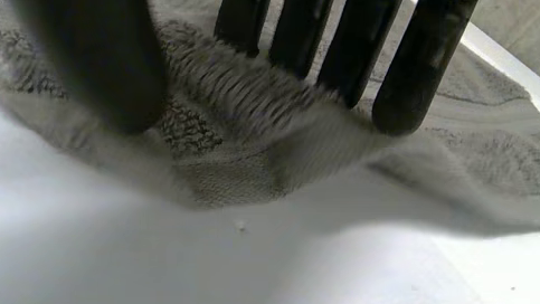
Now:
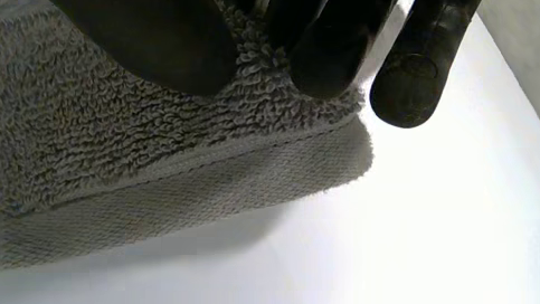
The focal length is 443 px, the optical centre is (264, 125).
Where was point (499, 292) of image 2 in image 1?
out of view
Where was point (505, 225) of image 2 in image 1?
out of view
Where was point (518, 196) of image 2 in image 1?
out of view
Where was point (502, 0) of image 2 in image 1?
out of view
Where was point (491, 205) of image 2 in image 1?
out of view
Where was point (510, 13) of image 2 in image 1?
out of view
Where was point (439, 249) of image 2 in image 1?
out of view
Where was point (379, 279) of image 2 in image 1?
out of view
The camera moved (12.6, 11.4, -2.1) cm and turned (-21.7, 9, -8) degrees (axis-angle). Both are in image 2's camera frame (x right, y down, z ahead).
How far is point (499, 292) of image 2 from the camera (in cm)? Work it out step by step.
Match in image 1: out of view, so can't triangulate
Estimated depth ≈ 33.3 cm
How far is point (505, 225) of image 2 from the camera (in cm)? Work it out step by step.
Match in image 1: out of view, so can't triangulate
Estimated depth ≈ 38.0 cm
